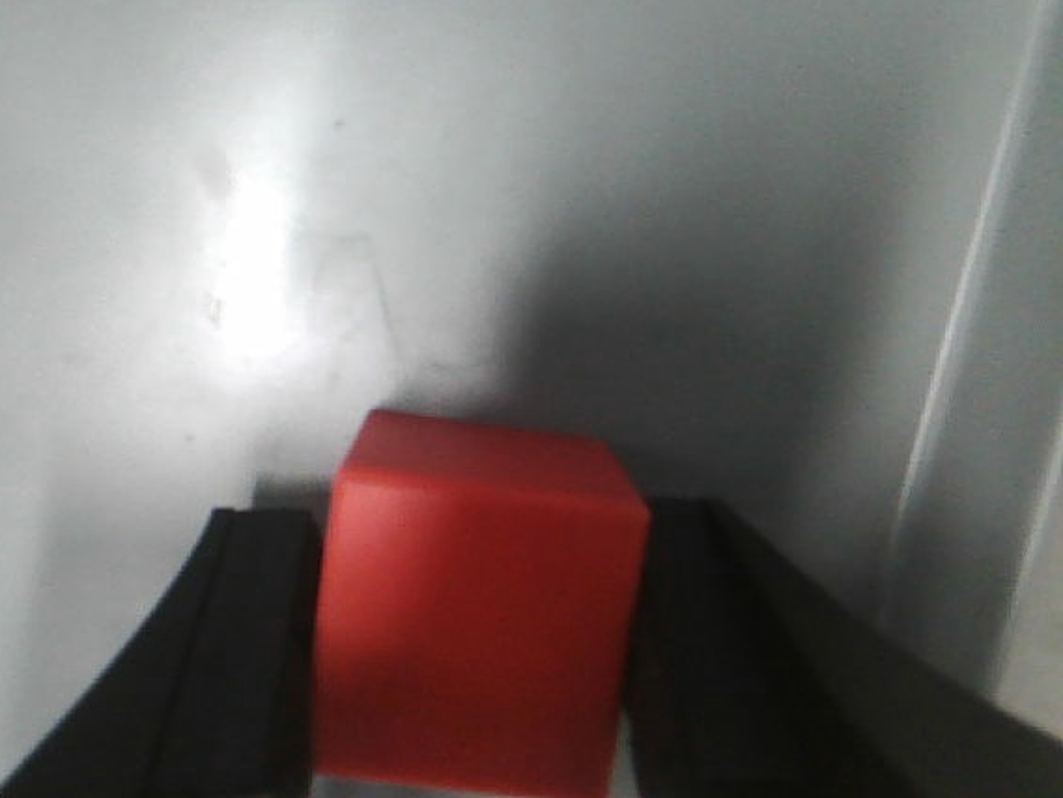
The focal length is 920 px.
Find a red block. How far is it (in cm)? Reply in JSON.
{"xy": [484, 555], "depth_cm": 9.6}
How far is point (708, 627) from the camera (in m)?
0.091
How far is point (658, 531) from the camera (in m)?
0.106
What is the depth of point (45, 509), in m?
0.128
